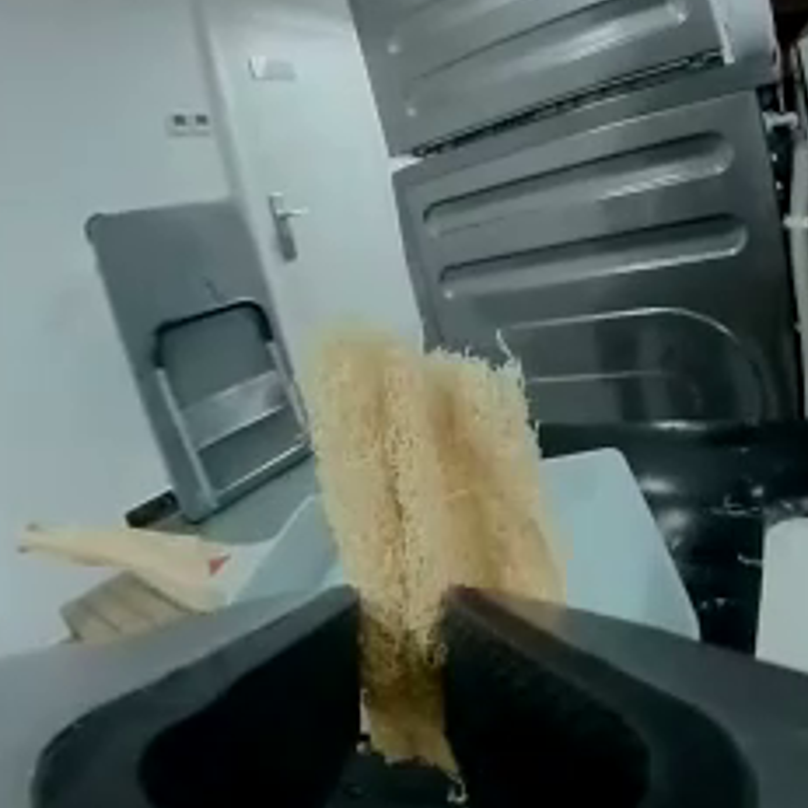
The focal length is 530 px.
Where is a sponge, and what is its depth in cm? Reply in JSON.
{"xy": [424, 449], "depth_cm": 10.6}
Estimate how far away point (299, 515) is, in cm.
31.0
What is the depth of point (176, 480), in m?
1.713
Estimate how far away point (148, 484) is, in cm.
180.5
